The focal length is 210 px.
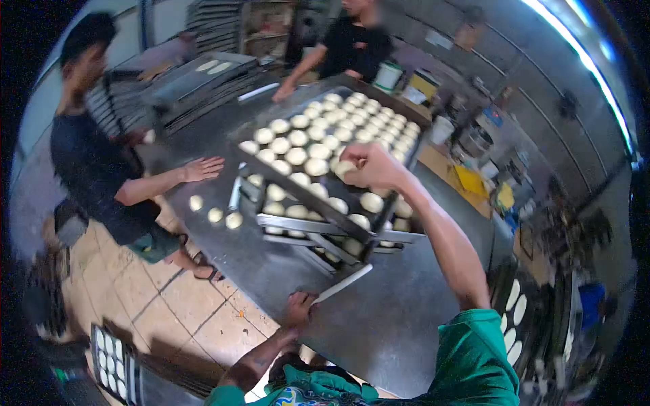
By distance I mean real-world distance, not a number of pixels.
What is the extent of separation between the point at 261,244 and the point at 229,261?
0.115 m

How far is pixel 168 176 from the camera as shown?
609 millimetres

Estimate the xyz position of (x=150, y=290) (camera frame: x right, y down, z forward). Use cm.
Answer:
(-125.7, 56.1, 97.8)

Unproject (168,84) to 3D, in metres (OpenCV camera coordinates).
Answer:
(-0.855, -0.674, 0.704)

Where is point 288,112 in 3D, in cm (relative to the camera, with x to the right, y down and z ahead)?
(-12.5, -30.7, 59.0)

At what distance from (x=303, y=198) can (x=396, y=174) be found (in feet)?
0.676

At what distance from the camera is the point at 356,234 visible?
1.396 ft

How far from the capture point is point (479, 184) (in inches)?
92.51

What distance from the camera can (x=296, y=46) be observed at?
2054 millimetres

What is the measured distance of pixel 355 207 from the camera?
462mm

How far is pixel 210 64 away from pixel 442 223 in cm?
142.5

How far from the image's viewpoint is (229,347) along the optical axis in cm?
101.9

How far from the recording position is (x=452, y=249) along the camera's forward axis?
279mm

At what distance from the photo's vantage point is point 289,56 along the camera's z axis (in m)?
2.050

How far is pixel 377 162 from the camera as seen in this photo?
0.323 meters

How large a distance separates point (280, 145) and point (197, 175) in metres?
0.379
